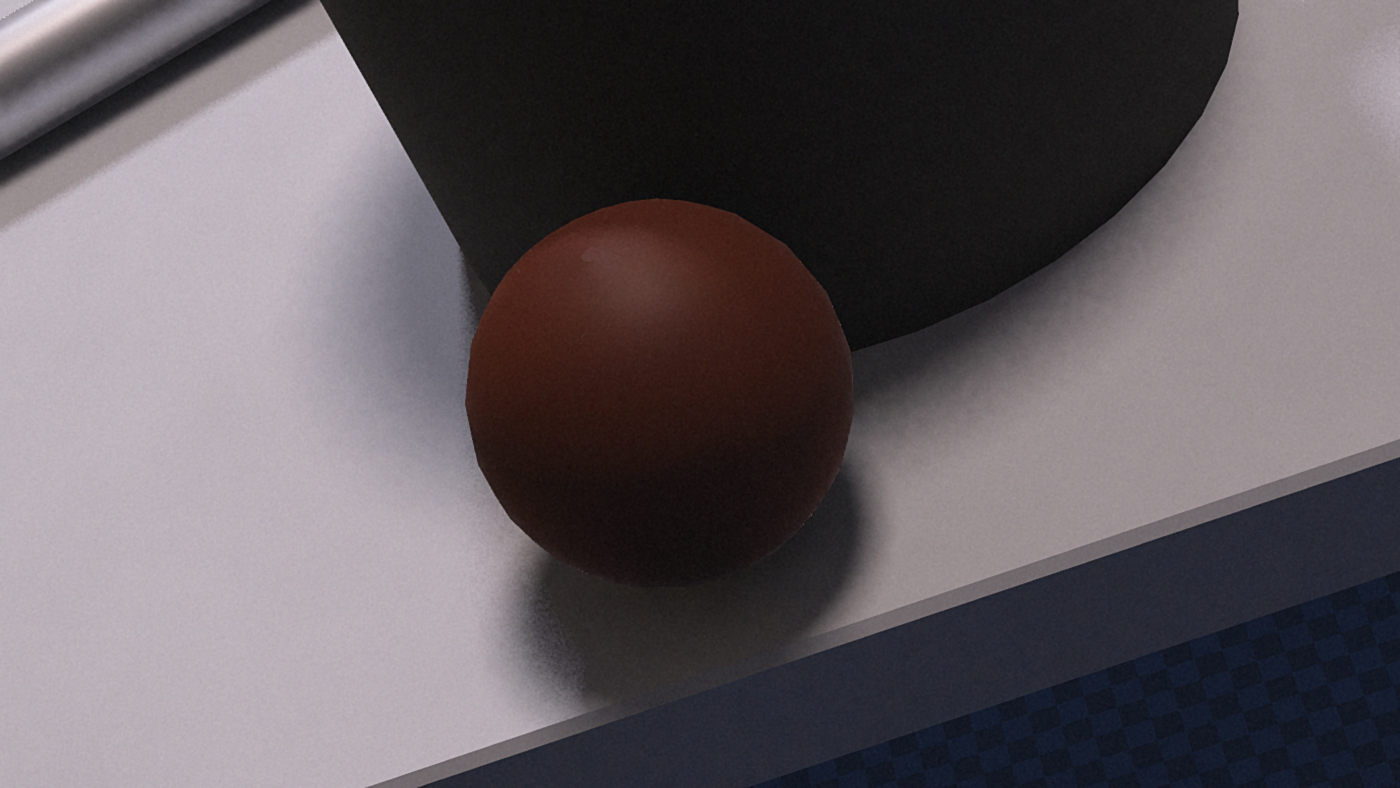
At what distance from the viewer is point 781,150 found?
2.030 ft

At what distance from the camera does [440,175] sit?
665 mm

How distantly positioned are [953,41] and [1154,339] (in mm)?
64

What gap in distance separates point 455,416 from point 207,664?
6.8cm

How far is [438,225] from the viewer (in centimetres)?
72.4

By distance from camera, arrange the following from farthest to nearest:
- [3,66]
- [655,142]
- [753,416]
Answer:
[3,66] → [655,142] → [753,416]

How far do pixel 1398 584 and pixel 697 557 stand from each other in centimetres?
115.0

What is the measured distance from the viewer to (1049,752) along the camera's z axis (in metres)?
1.691

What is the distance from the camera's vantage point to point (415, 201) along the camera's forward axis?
732mm

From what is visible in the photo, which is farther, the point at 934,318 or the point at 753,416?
the point at 934,318

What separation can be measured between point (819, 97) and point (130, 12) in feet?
0.748

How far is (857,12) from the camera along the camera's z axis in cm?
60.2

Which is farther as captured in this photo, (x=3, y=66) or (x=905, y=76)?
(x=3, y=66)

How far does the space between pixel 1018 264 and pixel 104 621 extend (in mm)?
185

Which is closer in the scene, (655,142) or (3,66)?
(655,142)

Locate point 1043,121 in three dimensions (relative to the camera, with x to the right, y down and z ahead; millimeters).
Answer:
(61, -49, 633)

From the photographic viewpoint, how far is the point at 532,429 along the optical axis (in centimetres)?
58.5

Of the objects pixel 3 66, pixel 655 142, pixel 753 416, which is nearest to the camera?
pixel 753 416

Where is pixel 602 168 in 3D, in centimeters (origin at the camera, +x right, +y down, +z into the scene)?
(-1.7, -4.0, 62.8)

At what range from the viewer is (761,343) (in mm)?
583

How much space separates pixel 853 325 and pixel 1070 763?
1061 millimetres

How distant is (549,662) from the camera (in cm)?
62.2

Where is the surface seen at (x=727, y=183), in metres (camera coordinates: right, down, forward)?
(0.005, -0.037, 0.624)
